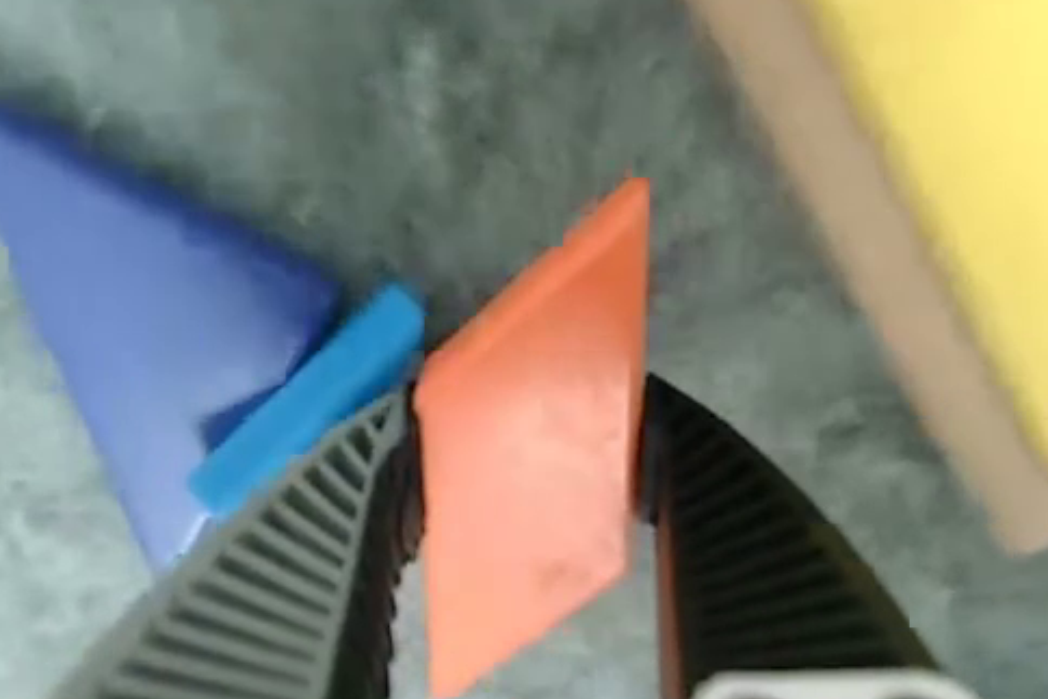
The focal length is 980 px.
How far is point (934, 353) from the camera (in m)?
0.13
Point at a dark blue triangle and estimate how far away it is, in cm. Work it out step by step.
Position in the image: (120, 271)
Endpoints: (40, 337), (260, 229)
Apparent span = √((260 - 40)² + (337 - 229)²) = 245 px
True span ≈ 2.9 cm
Depth = focal length × true span / apparent span = 980 × 2.9 / 245 = 11.6 cm
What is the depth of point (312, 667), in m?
0.08
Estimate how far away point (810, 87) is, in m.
0.11
